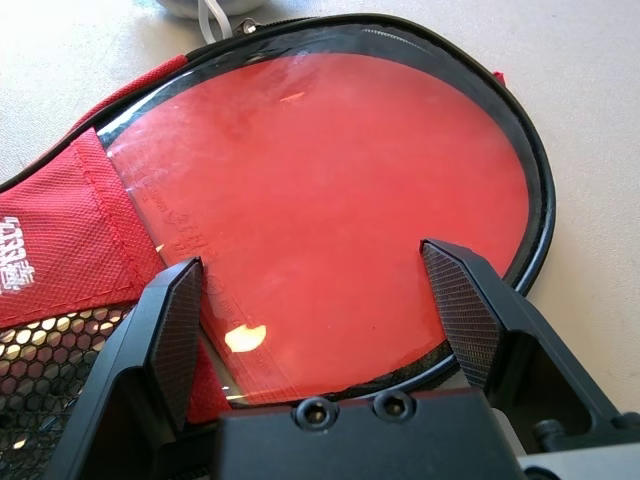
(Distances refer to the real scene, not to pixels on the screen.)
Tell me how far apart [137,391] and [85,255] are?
0.063 m

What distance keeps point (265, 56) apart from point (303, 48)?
17mm

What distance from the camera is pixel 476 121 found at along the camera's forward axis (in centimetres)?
15.7

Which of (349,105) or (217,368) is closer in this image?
(217,368)

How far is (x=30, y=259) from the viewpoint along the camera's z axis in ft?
0.402

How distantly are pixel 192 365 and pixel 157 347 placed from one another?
2.2 centimetres

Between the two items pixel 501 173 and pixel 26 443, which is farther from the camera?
pixel 501 173

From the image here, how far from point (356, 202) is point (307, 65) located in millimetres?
69

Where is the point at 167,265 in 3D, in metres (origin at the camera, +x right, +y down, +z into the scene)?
(-0.046, 0.008, 0.124)

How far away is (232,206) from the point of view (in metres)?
0.135

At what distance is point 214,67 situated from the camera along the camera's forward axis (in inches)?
6.48

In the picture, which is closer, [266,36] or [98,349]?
[98,349]

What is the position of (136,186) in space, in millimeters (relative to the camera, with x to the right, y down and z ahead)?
(-62, -18, 137)

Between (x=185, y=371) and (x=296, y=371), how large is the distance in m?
0.033

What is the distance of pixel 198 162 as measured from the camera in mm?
142

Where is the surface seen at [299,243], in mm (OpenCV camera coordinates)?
(-5, 1, 131)

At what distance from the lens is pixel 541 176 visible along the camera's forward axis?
147 millimetres

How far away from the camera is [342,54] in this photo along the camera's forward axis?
0.559 ft

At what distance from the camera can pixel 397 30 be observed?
17.3cm

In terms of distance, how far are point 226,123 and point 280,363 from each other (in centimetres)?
9.2

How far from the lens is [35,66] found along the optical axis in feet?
0.593
